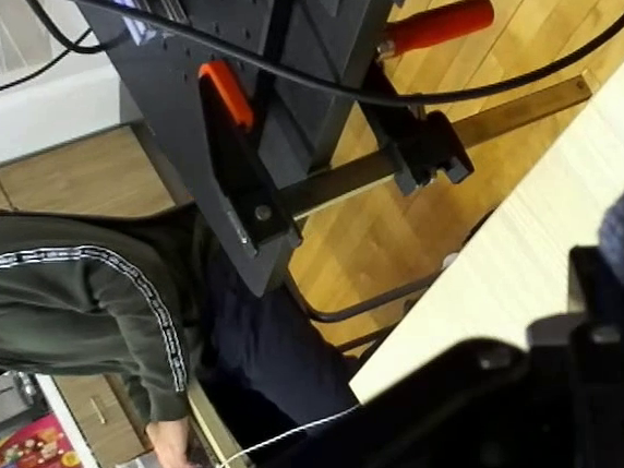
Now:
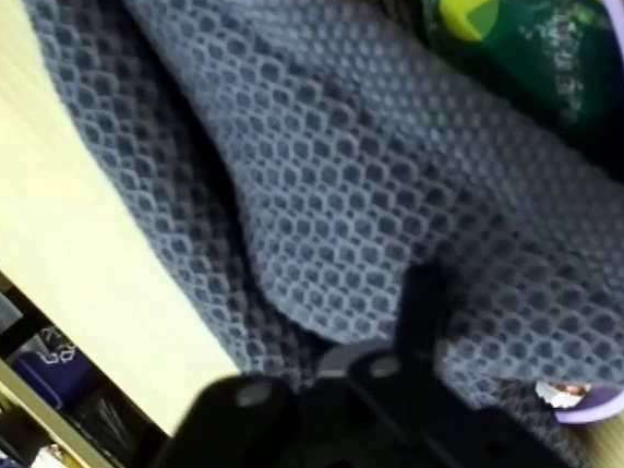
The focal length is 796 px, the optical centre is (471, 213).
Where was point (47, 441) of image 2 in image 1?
out of view
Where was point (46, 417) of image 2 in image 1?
out of view
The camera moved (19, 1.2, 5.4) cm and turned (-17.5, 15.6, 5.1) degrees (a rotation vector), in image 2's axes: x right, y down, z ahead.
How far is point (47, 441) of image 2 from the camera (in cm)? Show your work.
Same point in image 1: out of view, so can't triangulate
Estimated depth ≈ 146.4 cm
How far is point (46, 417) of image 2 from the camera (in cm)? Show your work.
Same point in image 1: out of view, so can't triangulate
Estimated depth ≈ 141.0 cm
